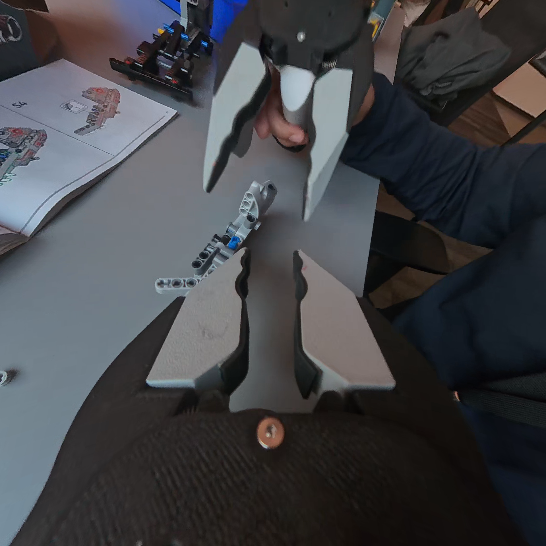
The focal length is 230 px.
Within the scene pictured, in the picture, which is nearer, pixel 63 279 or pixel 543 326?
pixel 63 279

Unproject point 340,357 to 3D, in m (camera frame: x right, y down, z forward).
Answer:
(0.021, 0.026, 0.070)

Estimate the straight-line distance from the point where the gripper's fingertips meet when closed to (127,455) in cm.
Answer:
12.1

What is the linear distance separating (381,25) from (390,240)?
60.4cm

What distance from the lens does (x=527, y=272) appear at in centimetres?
19.3

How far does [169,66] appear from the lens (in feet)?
0.882

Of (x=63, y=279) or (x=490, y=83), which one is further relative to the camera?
(x=490, y=83)

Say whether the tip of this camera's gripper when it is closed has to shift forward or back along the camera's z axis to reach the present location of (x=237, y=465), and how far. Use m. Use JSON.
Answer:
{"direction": "back", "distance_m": 0.107}

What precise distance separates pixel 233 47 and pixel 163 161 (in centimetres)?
10.9

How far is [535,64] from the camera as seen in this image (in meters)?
0.618

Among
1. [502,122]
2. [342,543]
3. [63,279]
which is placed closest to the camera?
[342,543]

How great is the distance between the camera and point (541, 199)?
244 mm

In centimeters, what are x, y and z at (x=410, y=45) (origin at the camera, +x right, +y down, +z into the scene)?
(47.8, -79.3, 79.7)

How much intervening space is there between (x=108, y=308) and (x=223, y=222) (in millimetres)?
108

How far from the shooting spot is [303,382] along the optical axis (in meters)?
0.076

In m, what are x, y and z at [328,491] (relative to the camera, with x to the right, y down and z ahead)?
(0.010, 0.040, 0.042)

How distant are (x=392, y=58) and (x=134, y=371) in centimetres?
93.7

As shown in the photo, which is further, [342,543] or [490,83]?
[490,83]

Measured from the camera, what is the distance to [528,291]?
0.609ft

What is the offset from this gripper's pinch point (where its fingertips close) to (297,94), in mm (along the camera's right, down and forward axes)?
(19, -122, 23)

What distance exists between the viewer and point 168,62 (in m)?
0.270

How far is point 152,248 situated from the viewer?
6.84 inches

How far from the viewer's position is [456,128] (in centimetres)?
267.2

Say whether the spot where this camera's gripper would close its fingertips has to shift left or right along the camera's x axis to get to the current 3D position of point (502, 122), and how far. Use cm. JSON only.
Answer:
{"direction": "right", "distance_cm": 329.4}

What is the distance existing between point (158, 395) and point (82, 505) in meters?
0.022

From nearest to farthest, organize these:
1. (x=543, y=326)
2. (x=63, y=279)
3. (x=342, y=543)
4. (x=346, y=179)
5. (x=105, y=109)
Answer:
1. (x=342, y=543)
2. (x=63, y=279)
3. (x=543, y=326)
4. (x=105, y=109)
5. (x=346, y=179)

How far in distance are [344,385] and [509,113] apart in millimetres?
5527
